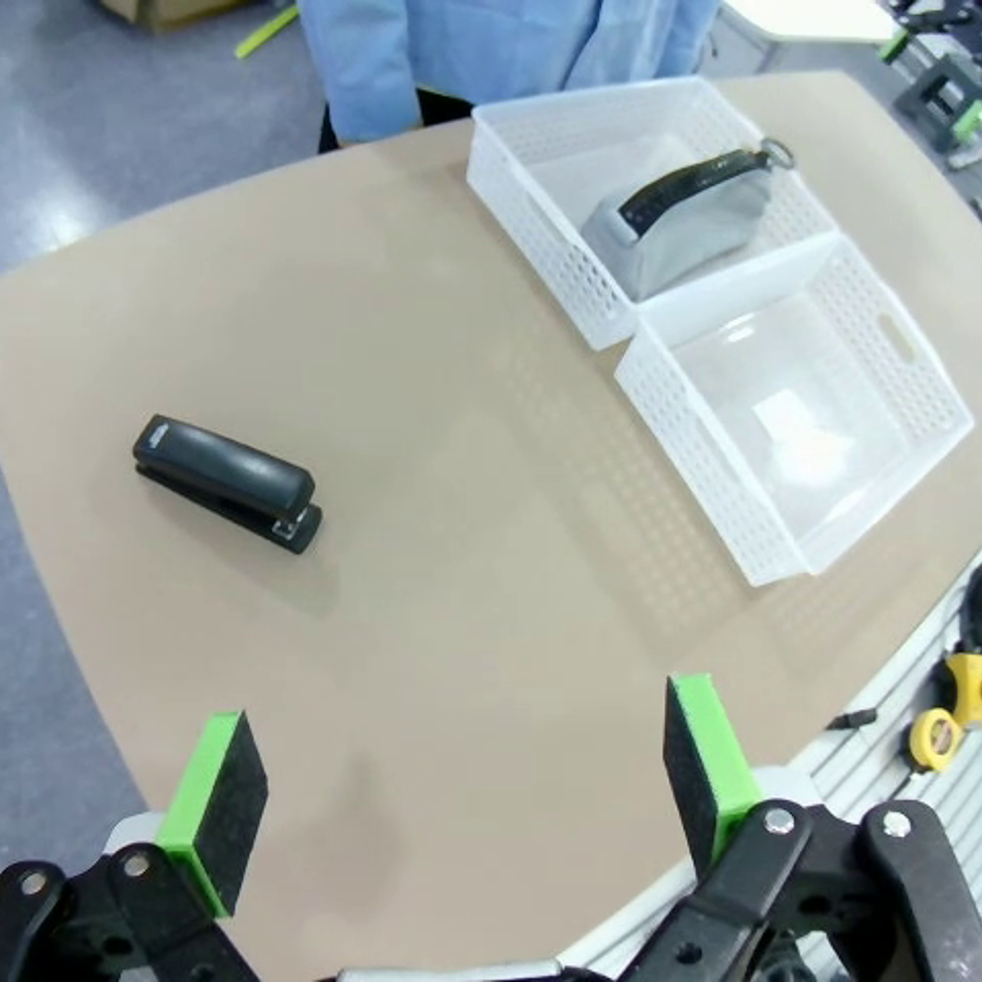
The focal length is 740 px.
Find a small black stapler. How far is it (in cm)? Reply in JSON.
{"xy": [228, 481], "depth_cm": 40.6}
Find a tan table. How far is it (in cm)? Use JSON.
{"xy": [463, 575], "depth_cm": 46.8}
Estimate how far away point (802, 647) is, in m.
0.493
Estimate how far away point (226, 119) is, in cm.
178.7
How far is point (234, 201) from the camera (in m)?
0.544
